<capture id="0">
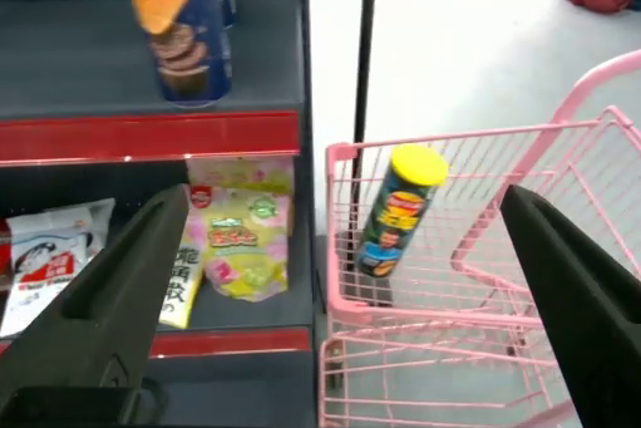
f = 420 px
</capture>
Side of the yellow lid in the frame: right.
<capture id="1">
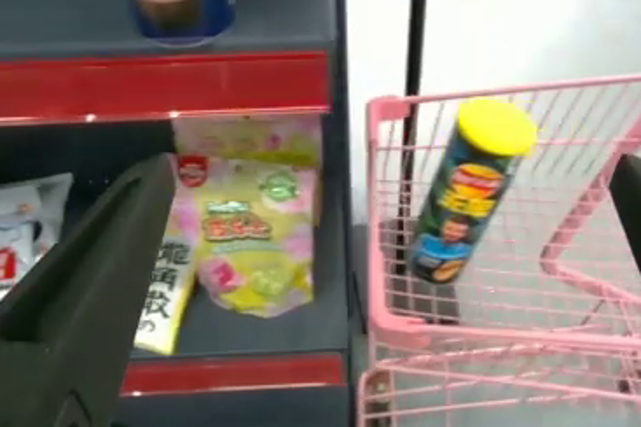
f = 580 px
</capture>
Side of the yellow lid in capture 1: right.
